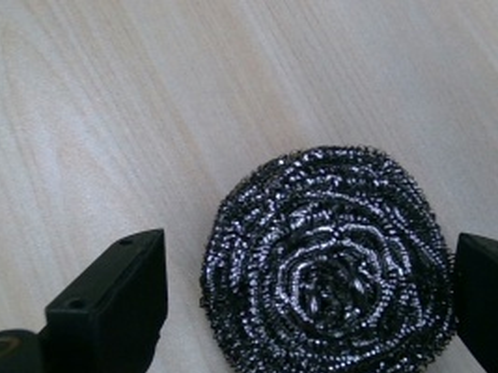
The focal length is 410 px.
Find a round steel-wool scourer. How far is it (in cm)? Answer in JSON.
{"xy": [327, 301], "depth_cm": 8.2}
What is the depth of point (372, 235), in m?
0.083
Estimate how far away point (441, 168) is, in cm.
12.3
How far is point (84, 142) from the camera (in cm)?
12.8
